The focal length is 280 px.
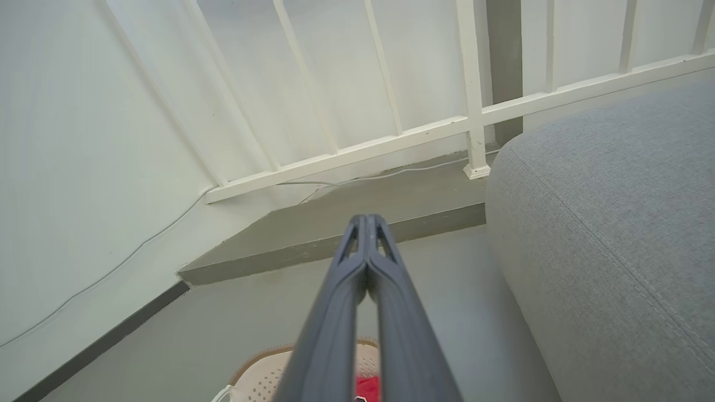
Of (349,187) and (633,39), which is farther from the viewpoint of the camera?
(349,187)

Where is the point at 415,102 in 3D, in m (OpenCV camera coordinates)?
(0.207, -0.343, 0.948)

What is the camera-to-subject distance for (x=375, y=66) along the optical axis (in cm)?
88.9

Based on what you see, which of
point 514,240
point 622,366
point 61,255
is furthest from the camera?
point 61,255

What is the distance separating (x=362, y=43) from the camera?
855 millimetres

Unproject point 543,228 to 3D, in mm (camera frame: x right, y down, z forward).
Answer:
(209, 31, 301)

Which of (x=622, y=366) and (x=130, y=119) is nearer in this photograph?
(x=622, y=366)

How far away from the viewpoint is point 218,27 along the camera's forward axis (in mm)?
800

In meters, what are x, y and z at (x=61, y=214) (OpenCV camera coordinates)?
(-0.754, 0.034, 0.661)

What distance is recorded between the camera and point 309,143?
1.033 meters

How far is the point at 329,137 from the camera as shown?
0.769m

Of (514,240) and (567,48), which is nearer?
(514,240)

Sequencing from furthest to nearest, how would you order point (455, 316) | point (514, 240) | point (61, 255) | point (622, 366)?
point (61, 255) → point (455, 316) → point (514, 240) → point (622, 366)

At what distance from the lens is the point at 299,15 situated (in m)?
0.818

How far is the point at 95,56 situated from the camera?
63.5 cm

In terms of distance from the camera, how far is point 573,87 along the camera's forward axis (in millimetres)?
654

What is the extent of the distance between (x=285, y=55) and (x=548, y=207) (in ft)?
2.858

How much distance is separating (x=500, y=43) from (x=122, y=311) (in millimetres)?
1405

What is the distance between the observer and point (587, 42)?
0.799 metres

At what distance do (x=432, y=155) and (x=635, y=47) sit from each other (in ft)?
1.894

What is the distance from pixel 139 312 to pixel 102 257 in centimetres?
21.4

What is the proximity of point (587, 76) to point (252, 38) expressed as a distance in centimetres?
108.4

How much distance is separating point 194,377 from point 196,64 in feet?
2.727
